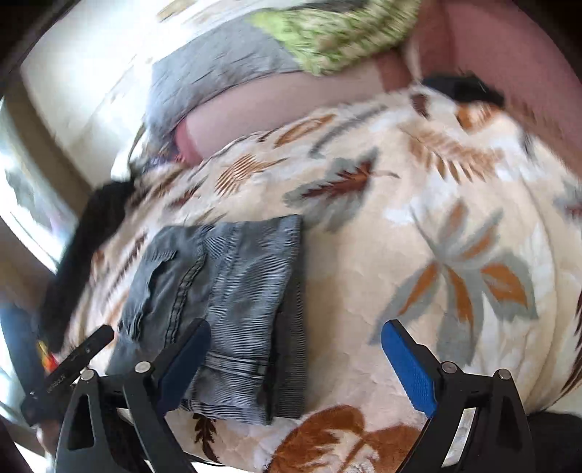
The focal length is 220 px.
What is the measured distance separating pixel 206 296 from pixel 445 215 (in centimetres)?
23.3

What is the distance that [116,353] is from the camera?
0.154m

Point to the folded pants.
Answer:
(233,302)

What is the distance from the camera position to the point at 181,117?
1.785 ft

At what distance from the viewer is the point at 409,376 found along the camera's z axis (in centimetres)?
7.1

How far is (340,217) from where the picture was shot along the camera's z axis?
231 mm

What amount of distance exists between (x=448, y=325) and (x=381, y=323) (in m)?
0.051

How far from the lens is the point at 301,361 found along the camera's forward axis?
0.151 meters

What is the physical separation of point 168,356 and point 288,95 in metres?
0.600

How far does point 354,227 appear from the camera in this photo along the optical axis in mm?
215

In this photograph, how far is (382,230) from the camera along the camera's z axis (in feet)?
0.651

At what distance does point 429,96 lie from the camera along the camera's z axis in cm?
33.3

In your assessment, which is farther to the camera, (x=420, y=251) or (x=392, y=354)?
(x=420, y=251)

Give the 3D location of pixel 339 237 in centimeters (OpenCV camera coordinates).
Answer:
(4.5, -1.7, 21.6)

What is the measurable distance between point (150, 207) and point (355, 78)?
2.181 feet

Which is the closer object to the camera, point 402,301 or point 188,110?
point 402,301

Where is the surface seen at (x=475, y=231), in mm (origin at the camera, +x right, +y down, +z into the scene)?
(164, -20, 151)

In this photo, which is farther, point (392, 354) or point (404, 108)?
point (404, 108)
